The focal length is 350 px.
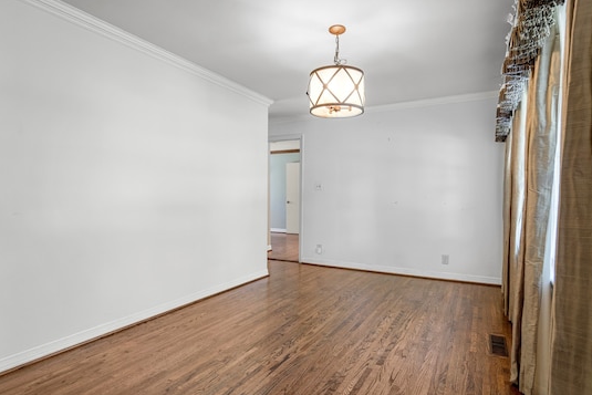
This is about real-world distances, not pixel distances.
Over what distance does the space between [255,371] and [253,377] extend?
0.28 feet

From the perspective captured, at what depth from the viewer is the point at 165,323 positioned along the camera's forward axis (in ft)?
10.8

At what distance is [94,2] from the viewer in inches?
103

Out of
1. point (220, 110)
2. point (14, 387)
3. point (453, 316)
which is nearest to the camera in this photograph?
point (14, 387)

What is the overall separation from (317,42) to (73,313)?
302 centimetres

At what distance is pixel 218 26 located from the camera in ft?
9.53

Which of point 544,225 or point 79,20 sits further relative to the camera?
point 79,20

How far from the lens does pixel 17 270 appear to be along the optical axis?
96.4 inches

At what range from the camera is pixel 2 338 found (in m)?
2.37

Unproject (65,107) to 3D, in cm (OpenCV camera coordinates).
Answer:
(-177, -69, 274)

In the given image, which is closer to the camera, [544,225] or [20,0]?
[544,225]

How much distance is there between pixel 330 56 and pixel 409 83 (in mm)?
1319

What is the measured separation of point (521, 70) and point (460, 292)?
287 cm

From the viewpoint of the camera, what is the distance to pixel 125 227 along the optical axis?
10.4ft

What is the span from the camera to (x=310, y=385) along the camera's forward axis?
7.21 ft

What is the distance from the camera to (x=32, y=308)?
8.28 feet

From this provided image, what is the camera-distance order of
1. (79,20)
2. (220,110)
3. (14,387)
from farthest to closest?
(220,110), (79,20), (14,387)

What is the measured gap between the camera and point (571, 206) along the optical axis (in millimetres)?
1204

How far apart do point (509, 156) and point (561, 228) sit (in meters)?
2.69

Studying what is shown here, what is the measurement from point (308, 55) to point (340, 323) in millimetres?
2605

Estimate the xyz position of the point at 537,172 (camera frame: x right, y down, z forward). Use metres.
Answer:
(1.28, -0.13, 1.80)

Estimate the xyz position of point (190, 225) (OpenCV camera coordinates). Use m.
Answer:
(-1.15, 0.31, 3.86)

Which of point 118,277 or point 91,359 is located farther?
point 118,277
